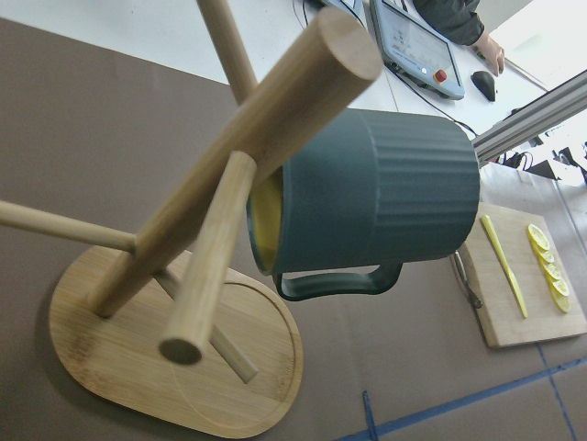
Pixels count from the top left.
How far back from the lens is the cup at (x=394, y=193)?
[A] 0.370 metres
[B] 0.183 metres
B
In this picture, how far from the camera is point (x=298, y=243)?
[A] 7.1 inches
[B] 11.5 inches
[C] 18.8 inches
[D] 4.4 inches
A
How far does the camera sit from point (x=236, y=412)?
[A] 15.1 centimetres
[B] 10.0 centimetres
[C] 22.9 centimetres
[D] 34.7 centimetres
D
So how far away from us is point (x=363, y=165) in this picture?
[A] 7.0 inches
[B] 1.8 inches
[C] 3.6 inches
A
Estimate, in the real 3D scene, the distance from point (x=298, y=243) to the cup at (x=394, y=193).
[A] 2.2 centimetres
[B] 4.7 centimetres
B
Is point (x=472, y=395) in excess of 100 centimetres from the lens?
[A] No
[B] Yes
A
